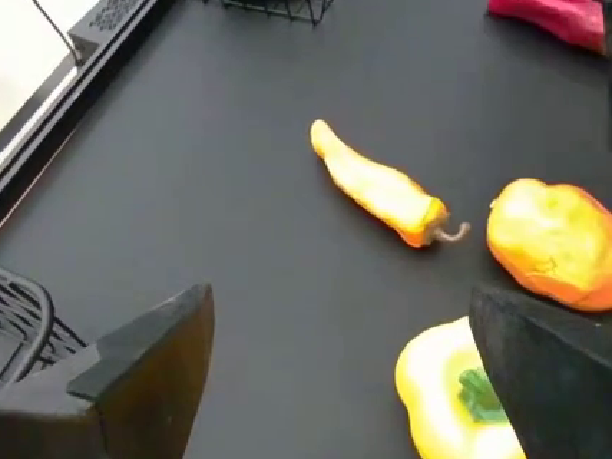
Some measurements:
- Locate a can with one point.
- I'd need a view that shows the can, and this one doesn't.
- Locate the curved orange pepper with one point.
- [380, 202]
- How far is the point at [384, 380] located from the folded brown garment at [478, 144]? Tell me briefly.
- I can't answer that: there isn't a folded brown garment in the photo.
